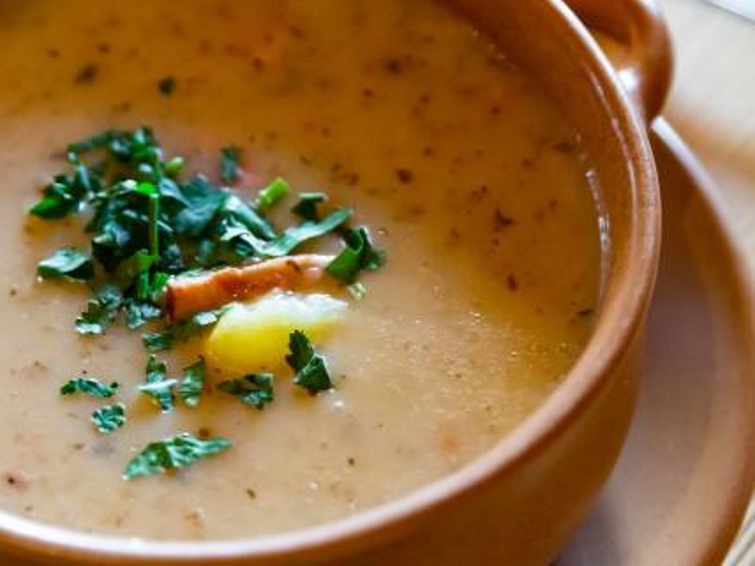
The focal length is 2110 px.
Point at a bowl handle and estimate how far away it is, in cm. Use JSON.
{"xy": [621, 29], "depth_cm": 33.0}
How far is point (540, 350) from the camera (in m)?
0.30
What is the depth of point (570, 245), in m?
0.32
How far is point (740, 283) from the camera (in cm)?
31.6
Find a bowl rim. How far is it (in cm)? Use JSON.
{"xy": [126, 549], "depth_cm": 25.8}
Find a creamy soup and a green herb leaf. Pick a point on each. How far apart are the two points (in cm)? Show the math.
Creamy soup: at (281, 117), depth: about 34.3 cm
Green herb leaf: at (173, 454), depth: about 28.9 cm
Gap across the image: about 5.1 cm
Depth gap = 34.3 - 28.9 = 5.4 cm
Total distance = sqrt(gap across the image^2 + depth gap^2) = sqrt(5.1^2 + 5.4^2) = 7.4 cm
